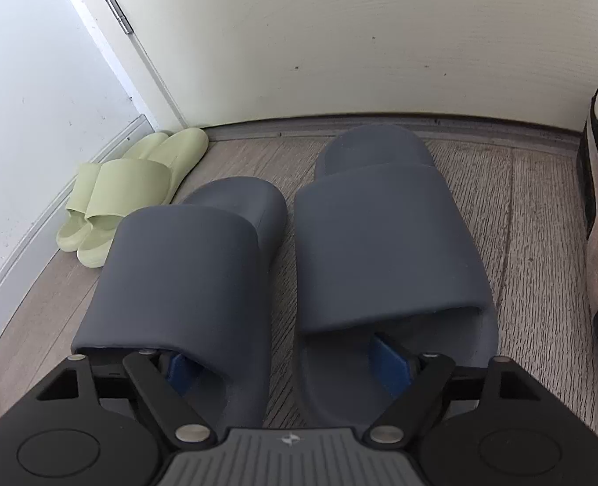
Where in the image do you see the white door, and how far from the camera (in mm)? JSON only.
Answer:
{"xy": [378, 30], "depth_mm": 253}

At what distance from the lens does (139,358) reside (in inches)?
3.21

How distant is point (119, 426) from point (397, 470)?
0.176 ft

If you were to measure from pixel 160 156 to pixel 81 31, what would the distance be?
1.048 ft

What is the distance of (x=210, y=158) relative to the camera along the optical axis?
1.415ft

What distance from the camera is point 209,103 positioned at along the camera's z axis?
0.439m

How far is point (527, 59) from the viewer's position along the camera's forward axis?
19.6 cm

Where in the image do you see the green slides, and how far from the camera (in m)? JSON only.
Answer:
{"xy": [128, 192], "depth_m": 0.343}

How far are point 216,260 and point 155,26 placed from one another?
1.384ft

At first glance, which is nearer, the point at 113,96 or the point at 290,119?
the point at 290,119

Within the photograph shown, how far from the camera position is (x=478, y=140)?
0.269m

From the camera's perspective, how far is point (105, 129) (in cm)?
49.1

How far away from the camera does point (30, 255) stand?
1.317 feet

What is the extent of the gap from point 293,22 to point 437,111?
17.2cm

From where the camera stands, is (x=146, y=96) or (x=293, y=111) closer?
(x=293, y=111)

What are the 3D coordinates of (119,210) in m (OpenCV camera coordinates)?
(-0.206, -0.039, 0.333)

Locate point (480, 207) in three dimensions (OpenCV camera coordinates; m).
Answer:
(0.138, -0.029, 0.221)

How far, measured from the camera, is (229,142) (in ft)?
1.465

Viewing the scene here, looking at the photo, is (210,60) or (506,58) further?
(210,60)
